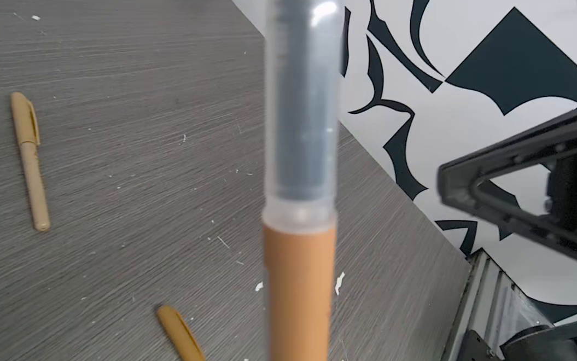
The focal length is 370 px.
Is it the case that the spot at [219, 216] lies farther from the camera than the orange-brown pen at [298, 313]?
yes
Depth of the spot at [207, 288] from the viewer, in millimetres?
341 mm
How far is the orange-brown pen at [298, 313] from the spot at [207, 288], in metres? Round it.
0.30 m
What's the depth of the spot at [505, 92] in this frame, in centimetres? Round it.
59 cm
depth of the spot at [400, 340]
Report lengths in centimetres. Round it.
43 cm
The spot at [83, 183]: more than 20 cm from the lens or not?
yes
